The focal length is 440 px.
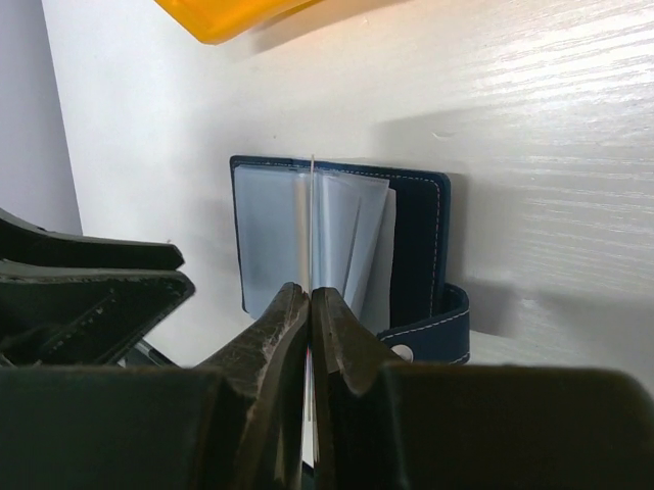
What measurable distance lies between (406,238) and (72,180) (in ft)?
1.968

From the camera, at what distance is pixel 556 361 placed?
154 mm

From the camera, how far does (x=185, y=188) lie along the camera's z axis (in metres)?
0.340

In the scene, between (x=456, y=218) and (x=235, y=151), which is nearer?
(x=456, y=218)

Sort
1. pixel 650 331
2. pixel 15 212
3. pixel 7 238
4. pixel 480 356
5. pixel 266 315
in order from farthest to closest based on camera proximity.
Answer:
1. pixel 15 212
2. pixel 7 238
3. pixel 480 356
4. pixel 650 331
5. pixel 266 315

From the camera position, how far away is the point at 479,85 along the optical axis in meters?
0.155

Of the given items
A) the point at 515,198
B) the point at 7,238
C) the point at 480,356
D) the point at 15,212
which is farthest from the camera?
the point at 15,212

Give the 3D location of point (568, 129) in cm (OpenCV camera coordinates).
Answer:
(7.5, -3.6, 13.7)

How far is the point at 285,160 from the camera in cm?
24.2

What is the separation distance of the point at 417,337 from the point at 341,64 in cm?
12.6

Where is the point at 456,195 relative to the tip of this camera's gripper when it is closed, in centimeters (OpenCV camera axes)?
(5.5, -3.7, 2.1)

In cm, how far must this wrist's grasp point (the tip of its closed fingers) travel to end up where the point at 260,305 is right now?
13.3

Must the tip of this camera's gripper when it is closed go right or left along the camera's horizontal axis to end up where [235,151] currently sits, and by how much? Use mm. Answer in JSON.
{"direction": "left", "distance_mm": 52}

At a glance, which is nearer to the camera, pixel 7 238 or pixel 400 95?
pixel 400 95

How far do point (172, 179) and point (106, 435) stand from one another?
1.148ft

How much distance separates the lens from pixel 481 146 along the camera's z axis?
159 millimetres

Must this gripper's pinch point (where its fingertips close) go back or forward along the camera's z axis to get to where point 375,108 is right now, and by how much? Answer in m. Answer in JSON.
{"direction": "forward", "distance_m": 0.041}

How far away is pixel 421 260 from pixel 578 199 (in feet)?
0.196

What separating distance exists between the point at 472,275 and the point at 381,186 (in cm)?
5.1

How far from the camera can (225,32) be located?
0.213m

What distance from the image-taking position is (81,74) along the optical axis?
0.479m

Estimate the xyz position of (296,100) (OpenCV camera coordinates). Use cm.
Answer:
(-1.6, -7.5, 22.7)

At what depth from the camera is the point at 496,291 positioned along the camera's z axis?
16.6cm

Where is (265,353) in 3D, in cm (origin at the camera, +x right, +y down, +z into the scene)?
(-1.2, 2.1, 8.6)

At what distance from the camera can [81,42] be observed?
0.459 metres

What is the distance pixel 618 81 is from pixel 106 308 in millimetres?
220
